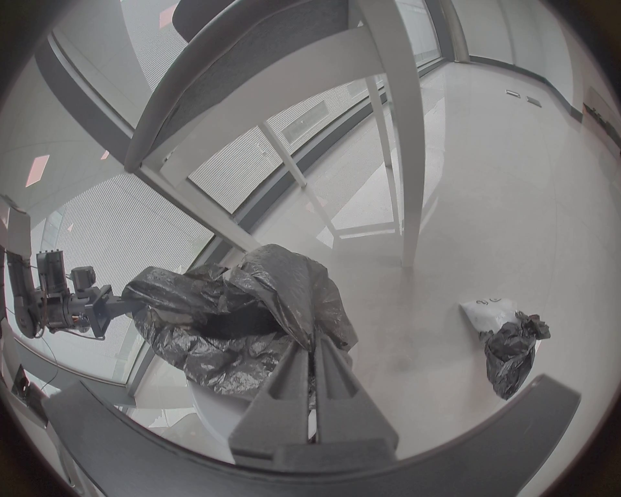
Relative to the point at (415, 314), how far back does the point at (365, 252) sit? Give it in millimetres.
110 millimetres.
